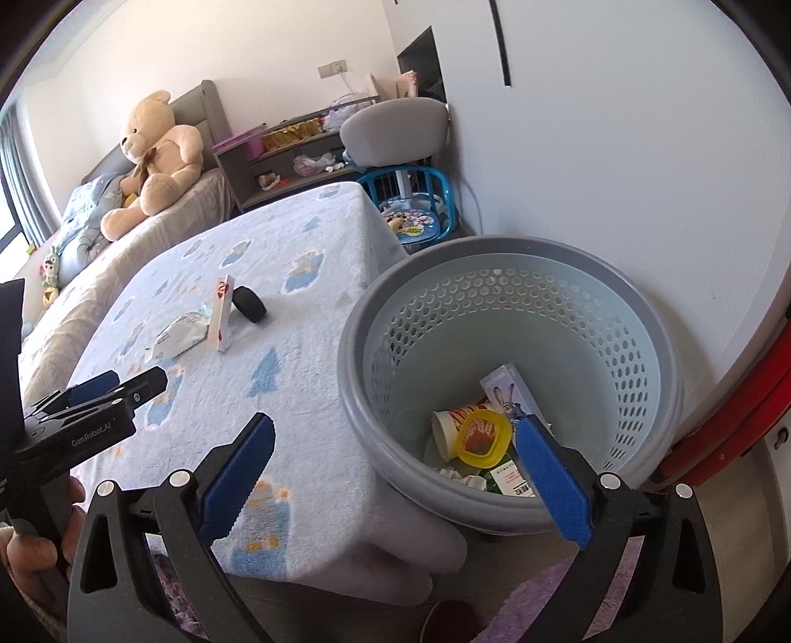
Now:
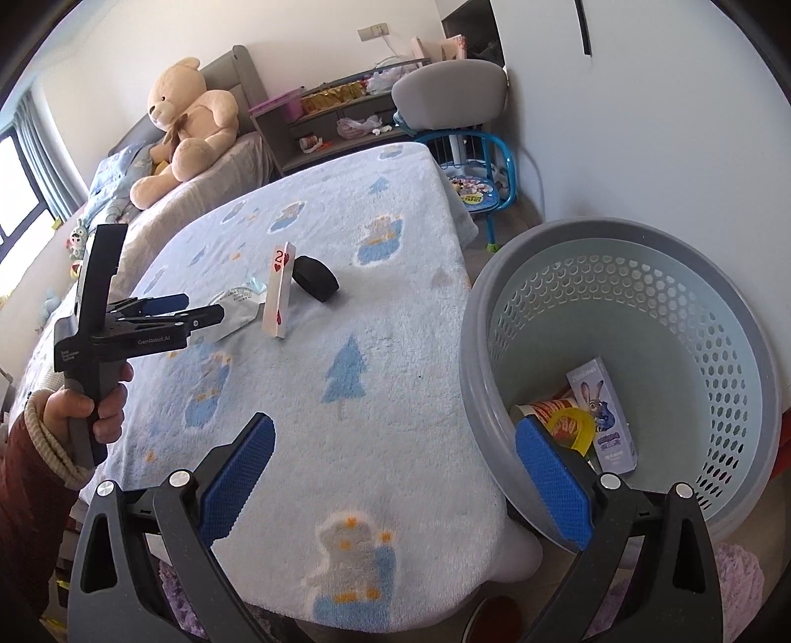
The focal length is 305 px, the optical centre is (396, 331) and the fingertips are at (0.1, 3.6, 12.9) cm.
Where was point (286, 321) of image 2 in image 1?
[226, 338]
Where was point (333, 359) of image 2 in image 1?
[257, 365]
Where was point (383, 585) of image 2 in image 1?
[281, 535]
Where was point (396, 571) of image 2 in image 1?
[290, 522]
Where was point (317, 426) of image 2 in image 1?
[242, 415]
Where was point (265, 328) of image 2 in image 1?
[209, 344]
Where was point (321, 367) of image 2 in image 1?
[248, 372]
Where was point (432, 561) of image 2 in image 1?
[316, 514]
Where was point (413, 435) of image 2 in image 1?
[308, 416]
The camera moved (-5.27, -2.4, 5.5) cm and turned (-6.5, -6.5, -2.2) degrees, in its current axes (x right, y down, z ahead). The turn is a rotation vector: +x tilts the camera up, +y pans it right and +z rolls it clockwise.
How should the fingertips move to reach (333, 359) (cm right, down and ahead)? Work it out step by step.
Same point in image 1: (257, 365)
Lens distortion: too large to triangulate
Estimated depth ≈ 22.4 cm
Right of the camera = (x − centre x) × depth / focal length = (333 − 396) × 22.4 / 305 = -4.6 cm
Down from the camera = (y − centre y) × depth / focal length = (359 − 331) × 22.4 / 305 = 2.1 cm
Offset = (right, down, depth) − fingertips = (-4.6, 2.1, 22.4) − (0.1, 3.6, 12.9) = (-4.7, -1.5, 9.5) cm
Between the fingers? no
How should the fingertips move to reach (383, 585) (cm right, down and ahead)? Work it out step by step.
Same point in image 1: (281, 535)
Lens distortion: too large to triangulate
Estimated depth ≈ 11.8 cm
Right of the camera ≈ -0.6 cm
Down from the camera ≈ 13.3 cm
Offset = (right, down, depth) − fingertips = (-0.6, 13.3, 11.8) − (0.1, 3.6, 12.9) = (-0.7, 9.7, -1.1) cm
Between the fingers? no
